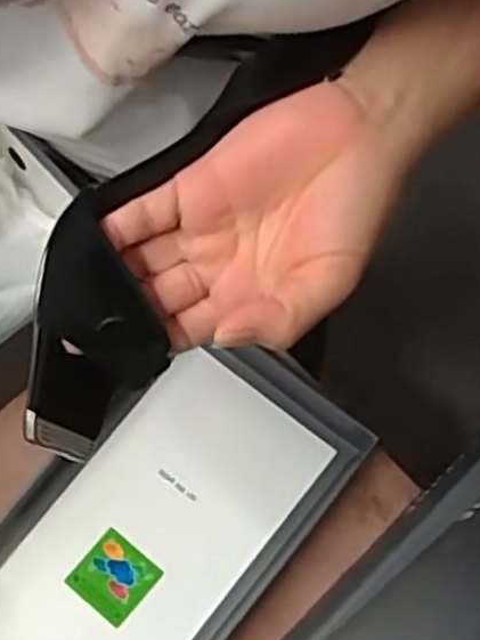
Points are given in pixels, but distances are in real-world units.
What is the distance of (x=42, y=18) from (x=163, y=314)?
0.430ft

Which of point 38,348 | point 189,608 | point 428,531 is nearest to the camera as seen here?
point 38,348

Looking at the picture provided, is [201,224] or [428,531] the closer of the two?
[201,224]

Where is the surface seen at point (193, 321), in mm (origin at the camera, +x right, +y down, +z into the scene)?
(-22, 2, 370)

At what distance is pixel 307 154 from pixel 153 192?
0.06m

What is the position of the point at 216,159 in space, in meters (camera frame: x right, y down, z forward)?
(-0.012, -0.063, 0.351)

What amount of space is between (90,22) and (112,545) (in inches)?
13.05

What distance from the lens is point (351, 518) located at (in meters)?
0.57

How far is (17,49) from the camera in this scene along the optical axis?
397 mm

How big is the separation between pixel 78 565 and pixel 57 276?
0.26 meters

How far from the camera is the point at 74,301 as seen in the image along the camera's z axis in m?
0.34

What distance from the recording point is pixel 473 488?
48.2cm

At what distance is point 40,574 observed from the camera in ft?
1.70

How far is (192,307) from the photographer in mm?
369

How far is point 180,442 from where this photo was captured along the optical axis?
0.56 metres

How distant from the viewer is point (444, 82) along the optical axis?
35.3 centimetres

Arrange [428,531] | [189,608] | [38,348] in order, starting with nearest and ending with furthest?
1. [38,348]
2. [428,531]
3. [189,608]

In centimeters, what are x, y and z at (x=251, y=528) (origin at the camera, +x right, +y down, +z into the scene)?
(0.8, 14.5, 55.1)

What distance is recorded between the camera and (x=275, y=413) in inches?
22.67

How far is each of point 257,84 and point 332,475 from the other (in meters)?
0.30

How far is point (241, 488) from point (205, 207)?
0.26m

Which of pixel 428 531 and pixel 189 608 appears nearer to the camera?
pixel 428 531
